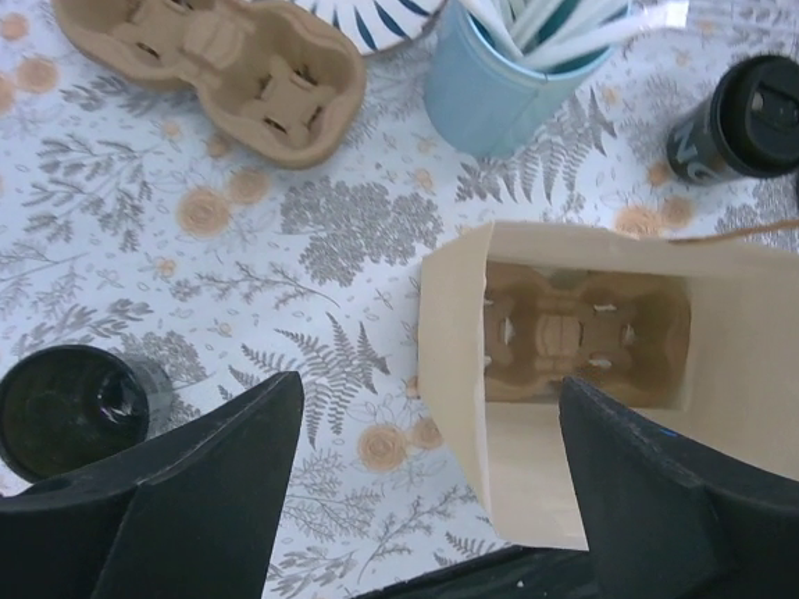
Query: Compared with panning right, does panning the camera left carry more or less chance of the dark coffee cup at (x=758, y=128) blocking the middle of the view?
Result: less
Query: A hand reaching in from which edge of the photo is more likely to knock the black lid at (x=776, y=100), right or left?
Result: right
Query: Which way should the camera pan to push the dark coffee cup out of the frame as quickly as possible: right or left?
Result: left
